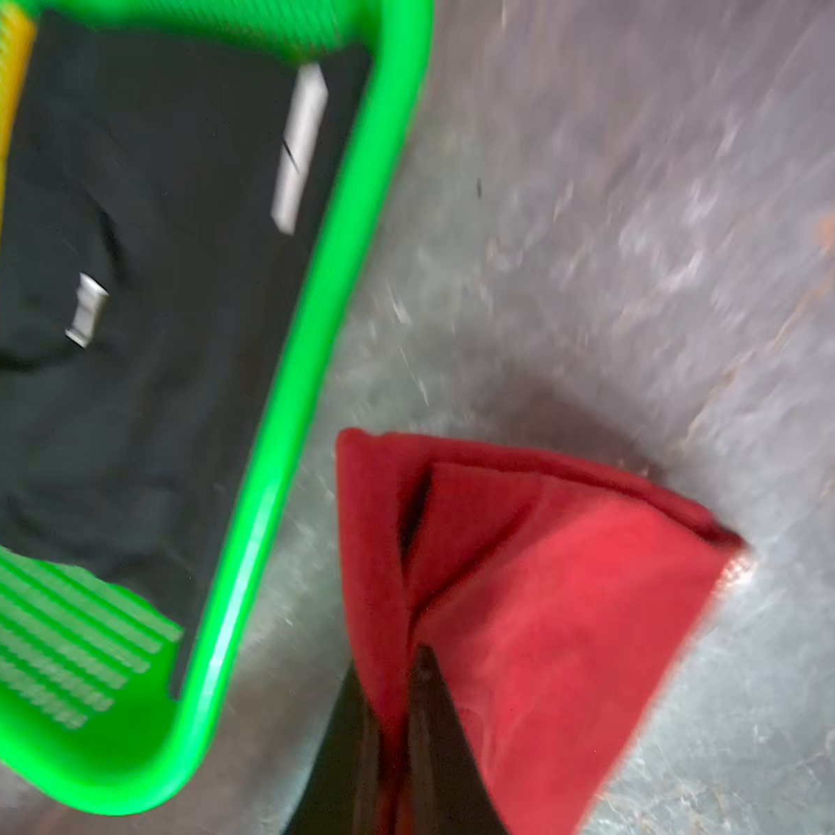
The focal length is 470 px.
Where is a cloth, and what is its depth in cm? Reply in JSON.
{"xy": [110, 430], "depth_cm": 25.8}
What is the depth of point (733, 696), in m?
0.22
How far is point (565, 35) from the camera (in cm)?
22.2
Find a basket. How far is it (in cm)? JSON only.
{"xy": [31, 650], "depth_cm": 24.8}
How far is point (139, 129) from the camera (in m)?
0.24
